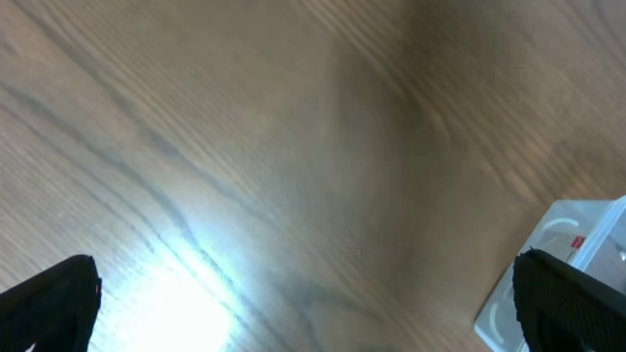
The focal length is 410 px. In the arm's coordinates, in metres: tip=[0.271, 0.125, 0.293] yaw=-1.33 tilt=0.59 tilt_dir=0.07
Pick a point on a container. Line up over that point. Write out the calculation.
Container: at (586, 232)
Going straight down, the gripper lands at: (281, 202)
Offset right in the image ~ 0.250 m
Offset up in the image ~ -0.019 m
Image right, in the arm's axes = (cos(yaw), sin(yaw)) = (cos(-1.33), sin(-1.33)) = (0.238, -0.971)
Image up, in the arm's axes = (-sin(yaw), cos(yaw)) = (0.971, 0.238)
Move = offset right * image right + offset up * image up = 0.250 * (0.238, -0.971) + (-0.019) * (0.971, 0.238) = (0.041, -0.247) m
Goal = tip + move = (0.271, 0.125) + (0.041, -0.247) = (0.312, -0.122) m
Length of the move = sqrt(0.041**2 + (-0.247)**2) = 0.250 m
Lined up to begin with (within 0.02 m)? 0.250 >= 0.02, so no
